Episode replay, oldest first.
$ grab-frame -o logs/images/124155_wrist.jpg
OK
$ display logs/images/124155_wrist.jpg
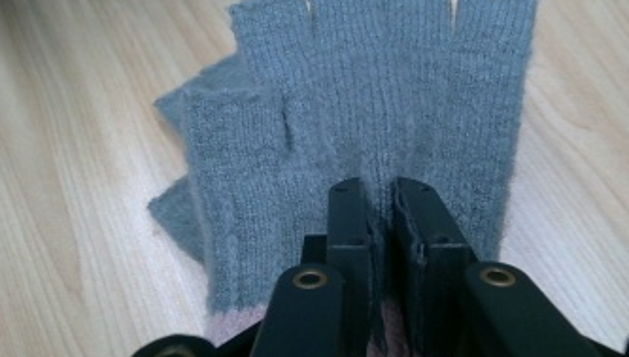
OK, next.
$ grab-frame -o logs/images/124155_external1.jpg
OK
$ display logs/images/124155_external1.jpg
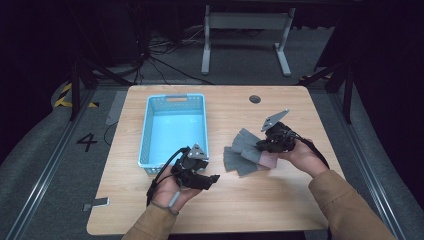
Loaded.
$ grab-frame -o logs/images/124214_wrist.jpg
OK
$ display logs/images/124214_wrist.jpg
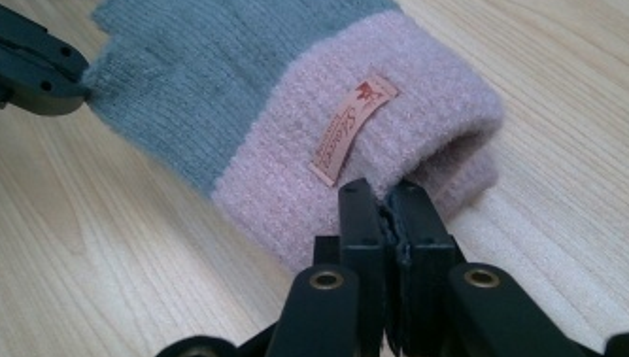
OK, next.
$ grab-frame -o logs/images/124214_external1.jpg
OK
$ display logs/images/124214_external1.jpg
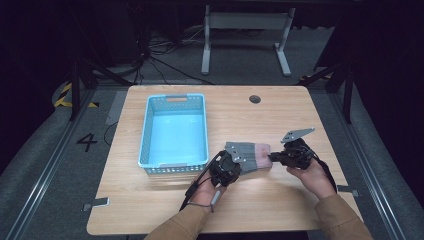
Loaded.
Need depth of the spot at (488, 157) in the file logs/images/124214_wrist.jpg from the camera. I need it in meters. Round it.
Roughly 0.14 metres.
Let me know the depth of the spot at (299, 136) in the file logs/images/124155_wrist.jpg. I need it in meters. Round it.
Its depth is about 0.11 metres.
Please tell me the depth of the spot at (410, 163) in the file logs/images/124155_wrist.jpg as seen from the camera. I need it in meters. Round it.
Roughly 0.10 metres from the viewpoint.
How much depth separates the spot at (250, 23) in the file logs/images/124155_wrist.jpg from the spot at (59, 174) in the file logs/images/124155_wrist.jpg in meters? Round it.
0.07 metres behind.
